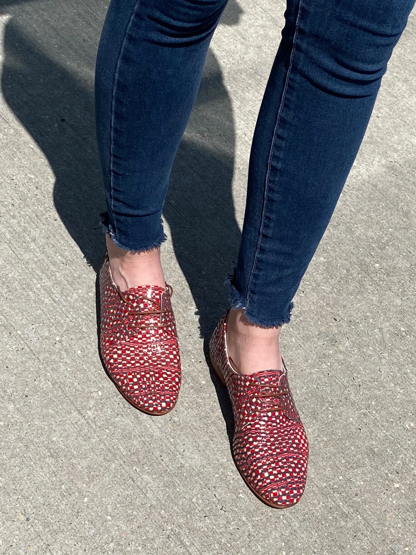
Where along the depth axis is the red woven shoe near 263,427, counting from the camera? Round it. -> 113cm
In three-dimensional space, how far apart are the red woven shoe near 263,427 and the pair of red brogues near 159,388? Round it. -> 14cm
How far is the pair of red brogues from me, looking through this camera? Round it. -> 116cm
From the camera's point of view, is point 18,427 or point 322,153 farther away? -> point 18,427
is point 360,54 further away than 40cm from cam -> yep
is point 251,342 further away than 300cm from cam -> nope
